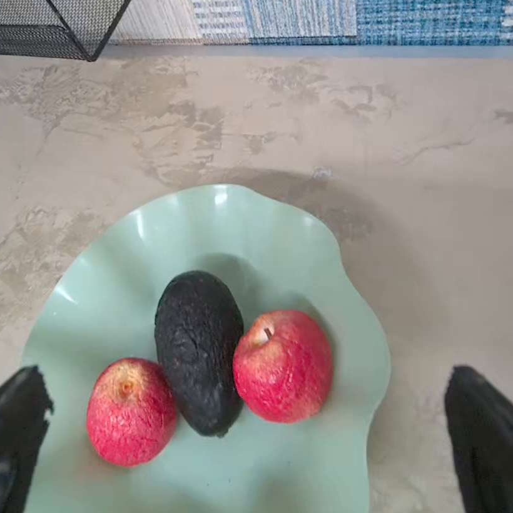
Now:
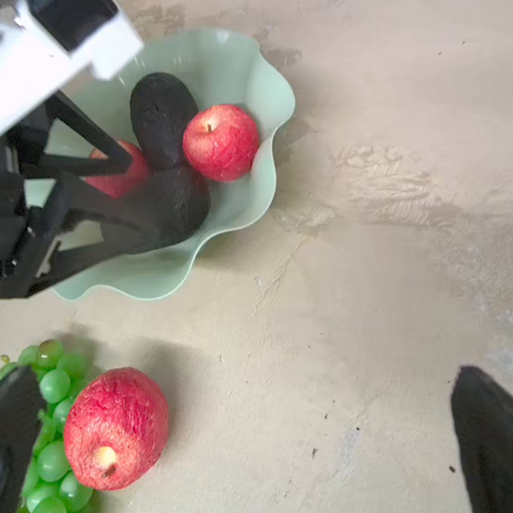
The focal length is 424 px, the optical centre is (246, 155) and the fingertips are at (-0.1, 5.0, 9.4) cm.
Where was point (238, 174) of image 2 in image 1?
[300, 415]
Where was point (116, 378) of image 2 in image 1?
out of view
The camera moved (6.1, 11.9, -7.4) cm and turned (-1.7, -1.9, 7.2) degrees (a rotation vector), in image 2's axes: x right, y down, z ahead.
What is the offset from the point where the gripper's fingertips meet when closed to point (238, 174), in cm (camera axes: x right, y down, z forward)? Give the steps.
Match in image 1: (300, 415)
Lens distortion: small
With the camera's turn undone = (300, 415) rotated by (1.7, 1.9, -7.2) degrees = (344, 390)
Disparity in y = 390 − 174 = 216 px
Pixels from centre = 390 − 155 = 235 px
Depth = (focal length × move down − pixels from centre × move ahead) / disparity = (424 × 11.9 − 235 × (-7.4)) / 216 = (5045.6 − (-1739)) / 216 = 6784.6 / 216 = 31.4 cm
Right of the camera = (x − centre x) × depth / focal length = (238 − 246) × 31.4 / 424 = -0.6 cm
Down from the camera = (y − centre y) × depth / focal length = (174 − 155) × 31.4 / 424 = 1.4 cm
From the fingertips = (right, down, depth) − fingertips = (-0.6, 1.4, 31.4) − (-0.1, 5.0, 9.4) = (-0.5, -3.6, 22.0) cm
Is that point where the fingertips would close? no
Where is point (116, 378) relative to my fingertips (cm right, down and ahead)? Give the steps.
Match in image 1: out of view, so can't triangulate
Depth ≈ 24.7 cm
Right of the camera ≈ -7.6 cm
Down from the camera ≈ 12.2 cm
From the fingertips = (right, down, depth) − fingertips = (-7.6, 12.2, 24.7) − (-0.1, 5.0, 9.4) = (-7.5, 7.2, 15.3) cm
Is that point where the fingertips would close? no
